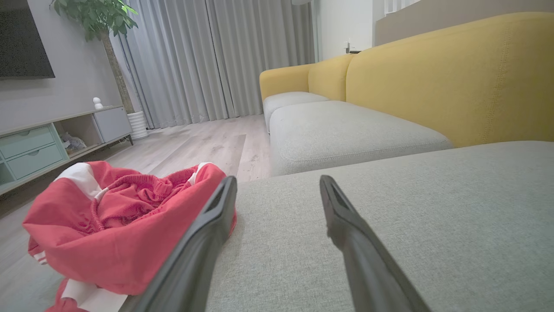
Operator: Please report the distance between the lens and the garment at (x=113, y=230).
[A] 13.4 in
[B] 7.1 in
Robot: B
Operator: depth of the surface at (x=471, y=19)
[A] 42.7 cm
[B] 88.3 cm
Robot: B
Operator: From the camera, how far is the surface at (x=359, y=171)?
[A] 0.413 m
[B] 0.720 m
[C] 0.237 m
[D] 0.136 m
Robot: A
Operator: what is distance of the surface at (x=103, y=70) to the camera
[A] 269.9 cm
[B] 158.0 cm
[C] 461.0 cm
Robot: A
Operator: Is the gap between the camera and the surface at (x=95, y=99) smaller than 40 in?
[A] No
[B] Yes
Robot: A
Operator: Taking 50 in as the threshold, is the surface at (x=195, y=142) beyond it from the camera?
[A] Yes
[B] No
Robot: A
